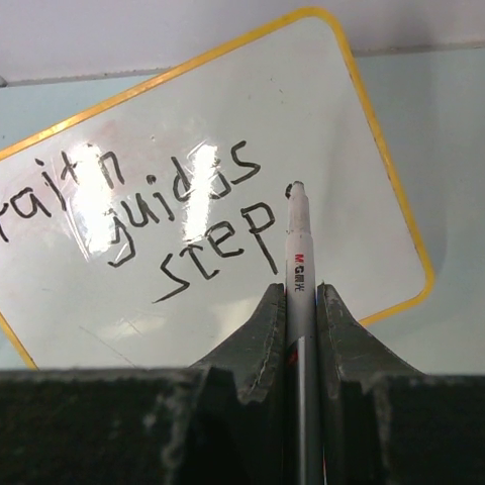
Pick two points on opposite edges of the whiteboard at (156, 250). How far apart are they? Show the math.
Physical span ≈ 29.4 cm
Opposite edges: (0, 323), (384, 144)
Span in the image = √((384 - 0)² + (323 - 144)²) = 424 px
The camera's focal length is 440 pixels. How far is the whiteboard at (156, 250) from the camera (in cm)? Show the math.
Depth = focal length · physical span / span in the image = 440 · 29.4 / 424 = 30.5 cm
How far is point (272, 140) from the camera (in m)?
0.277
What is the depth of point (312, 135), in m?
0.276
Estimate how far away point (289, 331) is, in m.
0.116
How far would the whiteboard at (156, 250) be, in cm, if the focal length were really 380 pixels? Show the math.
Depth = focal length · physical span / span in the image = 380 · 29.4 / 424 = 26.3 cm
